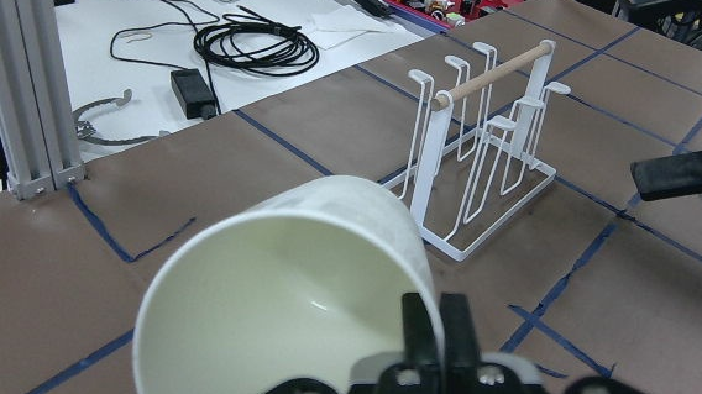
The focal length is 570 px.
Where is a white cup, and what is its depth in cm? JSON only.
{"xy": [287, 290], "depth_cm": 20.8}
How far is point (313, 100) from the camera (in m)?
0.867
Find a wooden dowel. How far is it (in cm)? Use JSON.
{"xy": [473, 84], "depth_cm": 57.5}
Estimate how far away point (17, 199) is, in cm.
56.7
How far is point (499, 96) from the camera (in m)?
0.953
